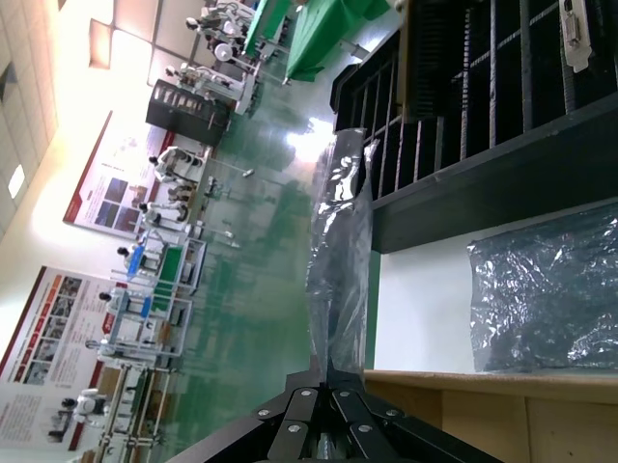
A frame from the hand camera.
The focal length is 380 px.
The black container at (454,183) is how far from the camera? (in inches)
Approximately 16.3 inches
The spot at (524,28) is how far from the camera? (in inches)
Approximately 15.8 inches
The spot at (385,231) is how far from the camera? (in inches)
Approximately 23.0 inches
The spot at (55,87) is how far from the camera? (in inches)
Approximately 249.2 inches
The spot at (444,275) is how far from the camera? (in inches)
Approximately 22.2 inches
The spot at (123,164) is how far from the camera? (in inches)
Approximately 279.9 inches
